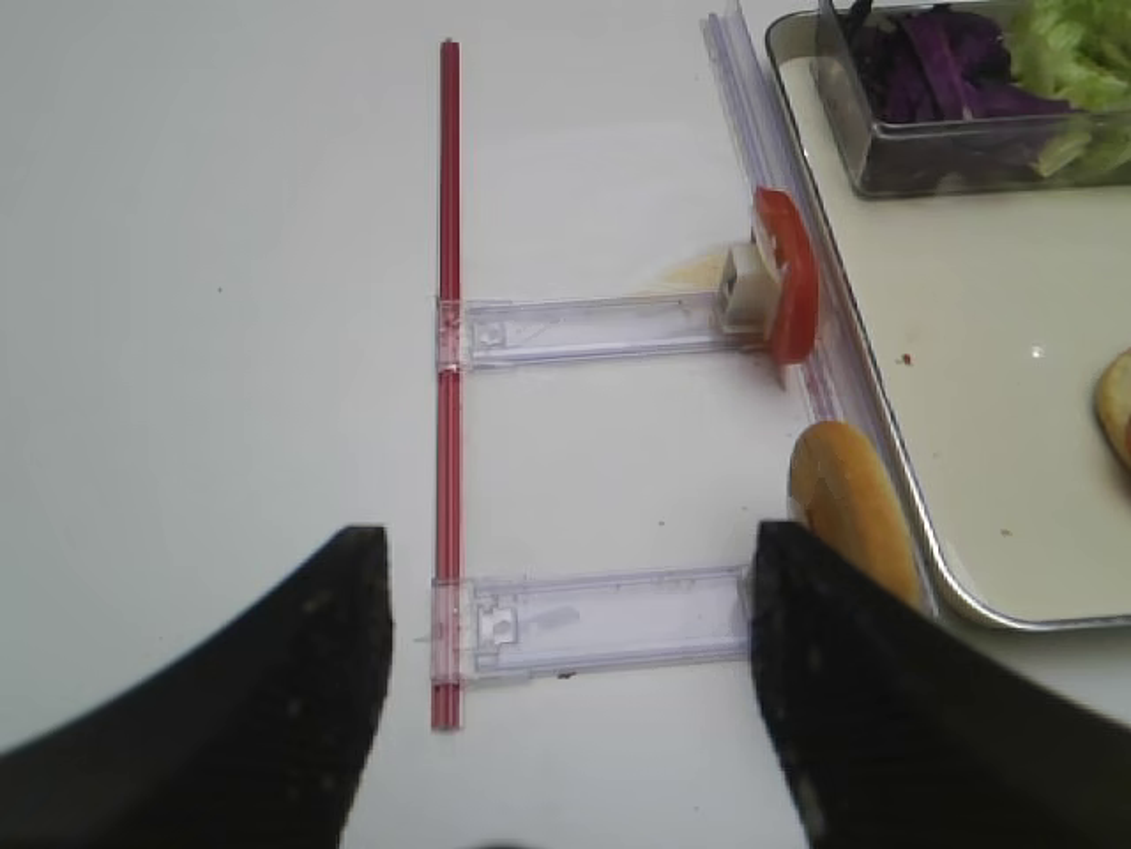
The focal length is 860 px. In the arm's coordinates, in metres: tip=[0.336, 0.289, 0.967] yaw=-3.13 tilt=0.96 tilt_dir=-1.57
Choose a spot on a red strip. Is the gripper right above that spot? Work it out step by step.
Red strip: pixel (449, 416)
Spot straight below the gripper: (561, 811)
Error right in the image ≈ -0.049 m
Error up in the image ≈ 0.159 m
Image right, in the arm's axes = (cos(yaw), sin(yaw)) = (cos(-3.13), sin(-3.13)) = (-1.000, -0.012)
Image up, in the arm's axes = (-sin(yaw), cos(yaw)) = (0.012, -1.000)
Move = error right × image right + error up × image up = -0.049 × (-1.000, -0.012) + 0.159 × (0.012, -1.000) = (0.051, -0.158) m
Goal = tip + move = (0.336, 0.289) + (0.051, -0.158) = (0.387, 0.131) m
Length of the move = √(0.051² + (-0.158)²) = 0.166 m
Lined up (within 0.02 m)? 0.166 ≥ 0.02, so no
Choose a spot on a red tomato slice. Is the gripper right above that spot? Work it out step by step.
Red tomato slice: pixel (796, 322)
Spot straight below the gripper: (561, 811)
Error right in the image ≈ 0.097 m
Error up in the image ≈ 0.174 m
Image right, in the arm's axes = (cos(yaw), sin(yaw)) = (cos(-3.13), sin(-3.13)) = (-1.000, -0.012)
Image up, in the arm's axes = (-sin(yaw), cos(yaw)) = (0.012, -1.000)
Move = error right × image right + error up × image up = 0.097 × (-1.000, -0.012) + 0.174 × (0.012, -1.000) = (-0.095, -0.175) m
Goal = tip + move = (0.336, 0.289) + (-0.095, -0.175) = (0.241, 0.114) m
Length of the move = √((-0.095)² + (-0.175)²) = 0.199 m
Lined up (within 0.02 m)? 0.199 ≥ 0.02, so no
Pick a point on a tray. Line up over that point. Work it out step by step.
Tray: pixel (992, 299)
Spot straight below the gripper: (561, 811)
Error right in the image ≈ 0.207 m
Error up in the image ≈ 0.218 m
Image right, in the arm's axes = (cos(yaw), sin(yaw)) = (cos(-3.13), sin(-3.13)) = (-1.000, -0.012)
Image up, in the arm's axes = (-sin(yaw), cos(yaw)) = (0.012, -1.000)
Move = error right × image right + error up × image up = 0.207 × (-1.000, -0.012) + 0.218 × (0.012, -1.000) = (-0.204, -0.220) m
Goal = tip + move = (0.336, 0.289) + (-0.204, -0.220) = (0.132, 0.069) m
Length of the move = √((-0.204)² + (-0.220)²) = 0.300 m
Lined up already (within 0.02 m)? 0.300 ≥ 0.02, so no
